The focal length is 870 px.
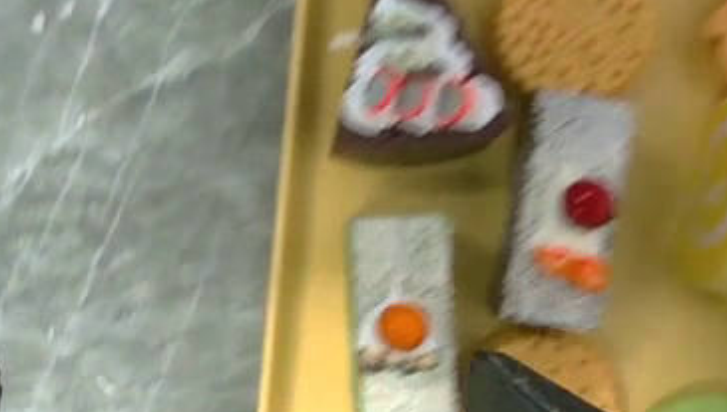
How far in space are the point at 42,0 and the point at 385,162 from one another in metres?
0.124

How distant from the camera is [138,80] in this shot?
10.89 inches

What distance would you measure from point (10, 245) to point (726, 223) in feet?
0.703

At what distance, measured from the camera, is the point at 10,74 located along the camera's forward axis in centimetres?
27.4

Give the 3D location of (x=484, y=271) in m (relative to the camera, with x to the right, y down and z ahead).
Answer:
(0.037, 0.021, 0.274)

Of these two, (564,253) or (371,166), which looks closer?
(564,253)

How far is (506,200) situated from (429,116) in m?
0.050

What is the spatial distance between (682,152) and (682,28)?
3.8 centimetres

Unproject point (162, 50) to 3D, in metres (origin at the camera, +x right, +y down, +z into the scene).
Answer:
(-0.065, -0.050, 0.278)

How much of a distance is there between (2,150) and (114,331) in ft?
0.229

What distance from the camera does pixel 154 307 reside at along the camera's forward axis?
0.271m

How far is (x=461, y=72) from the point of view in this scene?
0.244m

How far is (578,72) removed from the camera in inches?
10.63

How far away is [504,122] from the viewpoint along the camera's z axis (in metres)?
0.249

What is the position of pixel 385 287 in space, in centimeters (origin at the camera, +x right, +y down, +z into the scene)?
(0.5, 2.2, 23.7)

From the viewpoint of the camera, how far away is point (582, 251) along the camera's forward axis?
0.780 ft

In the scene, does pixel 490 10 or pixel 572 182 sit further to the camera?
pixel 490 10

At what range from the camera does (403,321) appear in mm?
229

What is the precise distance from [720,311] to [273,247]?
13.8 centimetres

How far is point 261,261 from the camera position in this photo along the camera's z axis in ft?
0.899

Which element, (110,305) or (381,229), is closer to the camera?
(381,229)
